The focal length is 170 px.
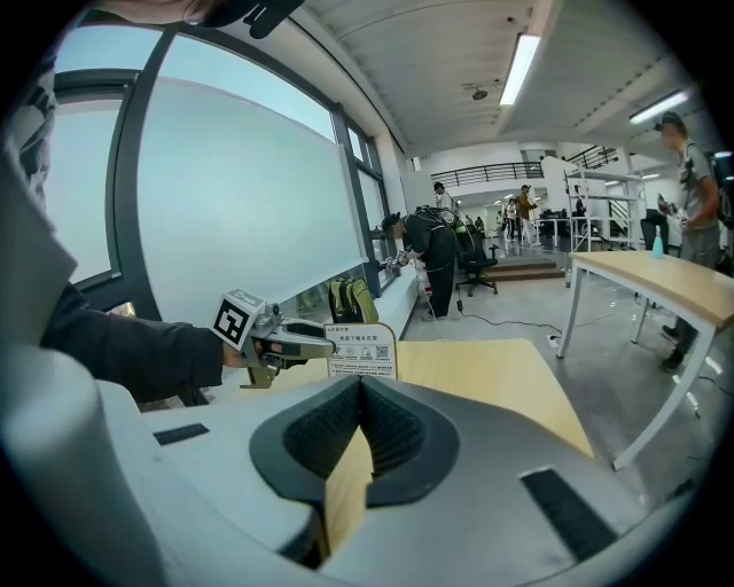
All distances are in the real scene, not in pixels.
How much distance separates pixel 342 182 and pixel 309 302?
3.797 feet

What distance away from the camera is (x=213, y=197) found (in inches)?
21.63

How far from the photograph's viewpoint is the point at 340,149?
143.4cm

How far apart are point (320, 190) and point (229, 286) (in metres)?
0.97

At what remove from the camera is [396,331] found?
1.43 m

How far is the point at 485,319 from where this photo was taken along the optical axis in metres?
1.59

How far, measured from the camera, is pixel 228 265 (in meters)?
0.63

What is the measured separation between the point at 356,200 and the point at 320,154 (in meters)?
0.54

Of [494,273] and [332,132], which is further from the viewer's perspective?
[494,273]

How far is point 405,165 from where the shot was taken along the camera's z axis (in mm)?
2741

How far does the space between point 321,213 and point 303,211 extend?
0.19 metres

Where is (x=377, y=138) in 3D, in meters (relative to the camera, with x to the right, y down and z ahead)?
(0.214, -2.291, 2.060)

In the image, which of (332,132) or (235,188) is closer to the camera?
(235,188)

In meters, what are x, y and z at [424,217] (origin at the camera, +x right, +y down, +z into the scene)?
(0.614, -0.750, 1.595)

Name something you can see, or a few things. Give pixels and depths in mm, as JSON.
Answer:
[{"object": "card stand", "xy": [362, 351], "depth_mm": 259}]

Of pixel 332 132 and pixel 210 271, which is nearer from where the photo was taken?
pixel 210 271

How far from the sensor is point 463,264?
7.521 ft

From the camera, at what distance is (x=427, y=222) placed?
1574 millimetres
